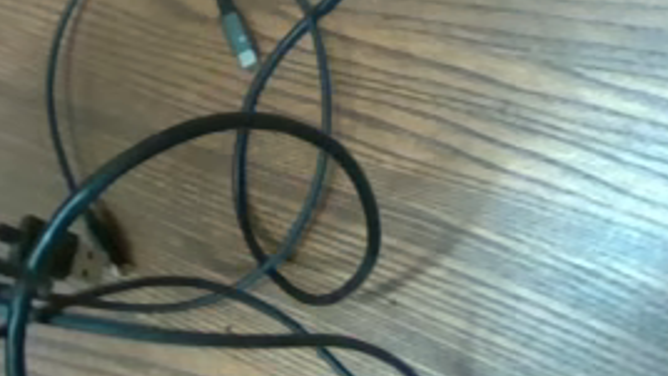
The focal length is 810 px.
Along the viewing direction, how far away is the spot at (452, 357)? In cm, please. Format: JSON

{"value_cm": 32.6}

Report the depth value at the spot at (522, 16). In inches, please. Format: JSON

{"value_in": 12.5}

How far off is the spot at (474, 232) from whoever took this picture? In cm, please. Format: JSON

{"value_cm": 32.4}

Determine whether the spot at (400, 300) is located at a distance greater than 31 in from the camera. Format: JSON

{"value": false}

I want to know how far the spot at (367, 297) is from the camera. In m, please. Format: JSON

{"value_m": 0.344}

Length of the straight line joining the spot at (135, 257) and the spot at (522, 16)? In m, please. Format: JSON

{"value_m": 0.218}

